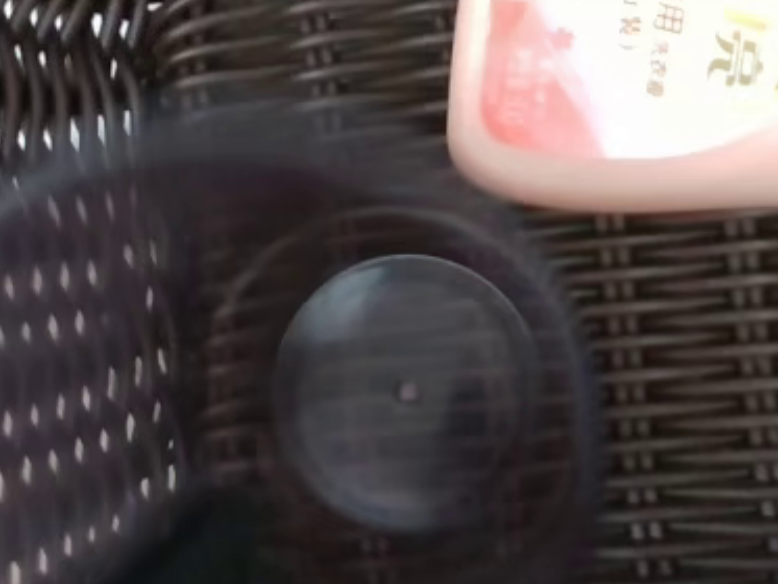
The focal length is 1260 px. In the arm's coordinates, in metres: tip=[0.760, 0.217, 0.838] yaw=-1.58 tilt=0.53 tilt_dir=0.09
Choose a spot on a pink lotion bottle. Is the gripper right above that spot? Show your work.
Pink lotion bottle: pixel (776, 69)
Spot straight below the gripper: (584, 458)
Error right in the picture: about 0.028 m
Error up in the picture: about 0.054 m
Picture right, in the arm's axes = (cos(yaw), sin(yaw)) = (cos(-1.58), sin(-1.58)) = (-0.009, -1.000)
Picture up, in the arm's axes = (-sin(yaw), cos(yaw)) = (1.000, -0.009)
Move = error right * picture right + error up * picture up = 0.028 * (-0.009, -1.000) + 0.054 * (1.000, -0.009) = (0.054, -0.028) m
New position = tip + move = (0.760, 0.217) + (0.054, -0.028) = (0.814, 0.189) m
Distance to move = sqrt(0.054^2 + (-0.028)^2) = 0.061 m
Lined up (within 0.02 m)? 0.061 >= 0.02, so no
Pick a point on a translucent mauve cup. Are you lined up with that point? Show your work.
Translucent mauve cup: pixel (232, 411)
Spot straight below the gripper: (584, 458)
Error right in the picture: about -0.059 m
Error up in the picture: about 0.007 m
Picture right, in the arm's axes = (cos(yaw), sin(yaw)) = (cos(-1.58), sin(-1.58)) = (-0.009, -1.000)
Picture up, in the arm's axes = (-sin(yaw), cos(yaw)) = (1.000, -0.009)
Move = error right * picture right + error up * picture up = -0.059 * (-0.009, -1.000) + 0.007 * (1.000, -0.009) = (0.008, 0.059) m
New position = tip + move = (0.760, 0.217) + (0.008, 0.059) = (0.768, 0.276) m
Distance to move = sqrt(0.008^2 + 0.059^2) = 0.060 m
Lined up (within 0.02 m)? 0.060 >= 0.02, so no
